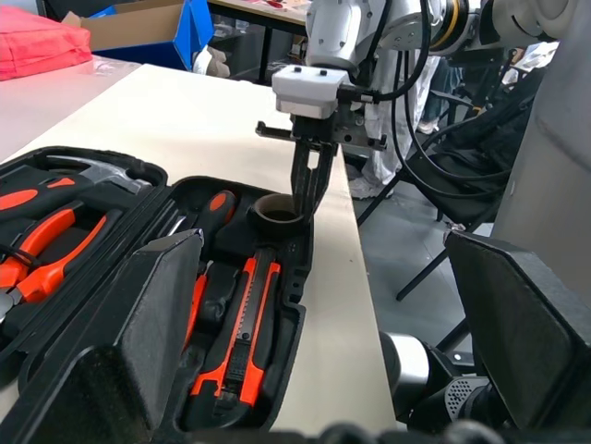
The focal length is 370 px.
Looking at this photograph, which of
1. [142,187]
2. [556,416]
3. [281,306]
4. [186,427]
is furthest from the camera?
[142,187]

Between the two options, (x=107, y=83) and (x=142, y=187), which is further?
(x=107, y=83)

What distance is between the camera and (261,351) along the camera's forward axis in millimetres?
229

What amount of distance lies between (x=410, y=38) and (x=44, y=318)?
353mm

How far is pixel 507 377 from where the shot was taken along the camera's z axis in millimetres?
74

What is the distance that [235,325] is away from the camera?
0.24m

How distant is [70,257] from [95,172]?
0.403ft

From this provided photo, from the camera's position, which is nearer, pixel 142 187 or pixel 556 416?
pixel 556 416

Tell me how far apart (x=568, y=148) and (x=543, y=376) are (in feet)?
0.71

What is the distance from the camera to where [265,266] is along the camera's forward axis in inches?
11.51

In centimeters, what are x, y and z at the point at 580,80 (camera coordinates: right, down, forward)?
(17.1, -8.5, 21.4)

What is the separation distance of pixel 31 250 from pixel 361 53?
28.9 cm

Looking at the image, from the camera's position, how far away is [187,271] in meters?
0.09

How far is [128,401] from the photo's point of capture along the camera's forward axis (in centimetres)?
6.2

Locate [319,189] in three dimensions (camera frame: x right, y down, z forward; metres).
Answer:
(0.023, -0.031, 0.322)

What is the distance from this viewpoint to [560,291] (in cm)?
6.7

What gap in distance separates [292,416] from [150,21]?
39.19 inches

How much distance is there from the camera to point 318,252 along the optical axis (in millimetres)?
332

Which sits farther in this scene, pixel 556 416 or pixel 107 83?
pixel 107 83

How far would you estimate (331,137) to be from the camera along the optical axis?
11.25 inches

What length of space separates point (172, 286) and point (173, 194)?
0.930 ft

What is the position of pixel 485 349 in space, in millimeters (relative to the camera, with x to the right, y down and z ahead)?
(43, 28, 82)

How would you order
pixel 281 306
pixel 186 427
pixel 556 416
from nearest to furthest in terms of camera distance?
pixel 556 416, pixel 186 427, pixel 281 306
